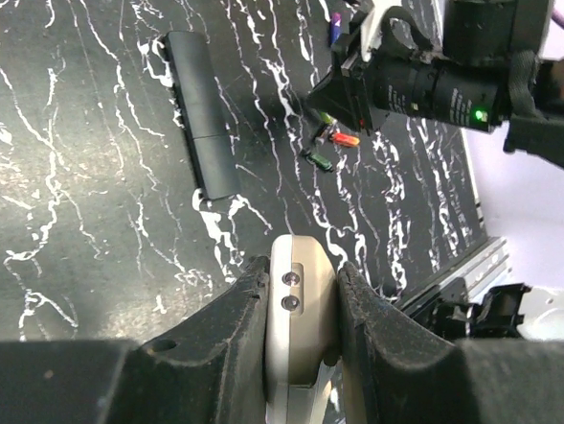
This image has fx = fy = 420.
- Range to the point at column 185, row 88 in cm? Leave out the unit.
= 37
- Range to the point at column 86, row 231 in cm? Leave out the unit.
= 32
- Range to the point at column 87, row 48 in cm? Leave out the unit.
= 33
- Range to the point at column 261, row 176 in cm? Leave out the unit.
= 43
- Range to the point at column 383, row 269 in cm? Leave out the unit.
= 54
- Range to the point at column 423, row 316 in cm? Leave out the unit.
= 58
- I'd like to know the distance between the point at column 86, row 231 and the point at column 383, row 269. (in cm) Leave out the unit.
= 36
